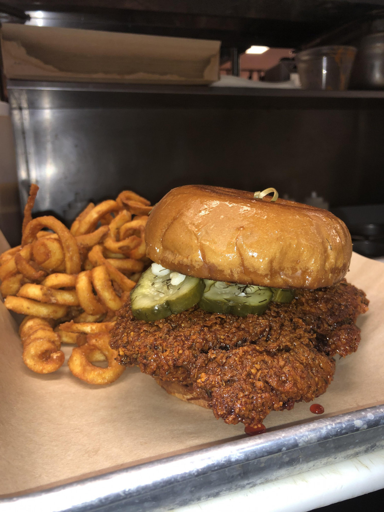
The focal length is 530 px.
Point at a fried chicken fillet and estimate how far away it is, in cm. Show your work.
Location: (248, 352)
Endpoints: (119, 362), (359, 339)
Apparent size = √((359 − 119)² + (362 − 339)²) = 241 px
True size ≈ 12.6 cm
Distance from the camera = focal length × true size / apparent size = 530 × 12.6 / 241 = 27.7 cm
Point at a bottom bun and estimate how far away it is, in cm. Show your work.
Location: (182, 393)
Endpoints: (156, 379), (210, 407)
Apparent size = √((210 − 156)² + (407 − 379)²) = 61 px
True size ≈ 3.5 cm
Distance from the camera = focal length × true size / apparent size = 530 × 3.5 / 61 = 30.4 cm
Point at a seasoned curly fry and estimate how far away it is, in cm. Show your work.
Location: (35, 308)
Endpoints: (4, 302), (66, 313)
Apparent size = √((66 − 4)² + (313 − 302)²) = 63 px
True size ≈ 4.2 cm
Distance from the camera = focal length × true size / apparent size = 530 × 4.2 / 63 = 35.3 cm
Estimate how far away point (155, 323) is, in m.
0.293
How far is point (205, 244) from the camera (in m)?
0.272
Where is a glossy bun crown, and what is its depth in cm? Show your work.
Location: (247, 238)
Endpoints: (147, 225), (351, 254)
Apparent size = √((351 − 147)² + (254 − 225)²) = 206 px
True size ≈ 10.8 cm
Distance from the camera = focal length × true size / apparent size = 530 × 10.8 / 206 = 27.8 cm
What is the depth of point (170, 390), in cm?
30.6
